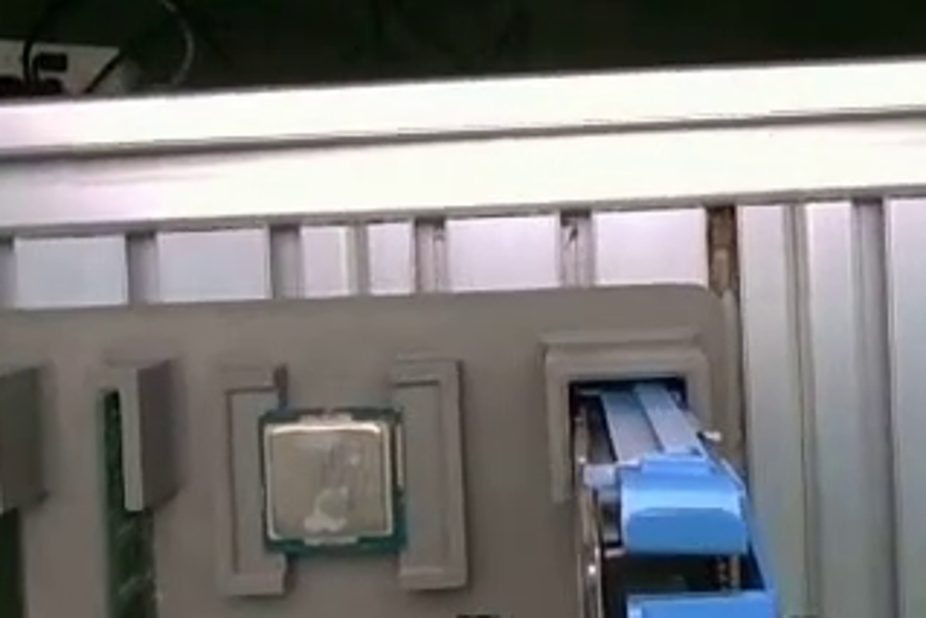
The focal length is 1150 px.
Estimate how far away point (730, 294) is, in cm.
31.5
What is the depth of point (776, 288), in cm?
31.3
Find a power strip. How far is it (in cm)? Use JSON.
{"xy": [7, 53], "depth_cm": 112.4}
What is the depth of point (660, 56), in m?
1.130
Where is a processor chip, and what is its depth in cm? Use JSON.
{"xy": [326, 480], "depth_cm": 29.3}
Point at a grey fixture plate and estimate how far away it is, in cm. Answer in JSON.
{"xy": [233, 340], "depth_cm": 30.4}
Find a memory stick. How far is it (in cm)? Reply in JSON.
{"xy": [134, 596], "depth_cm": 29.1}
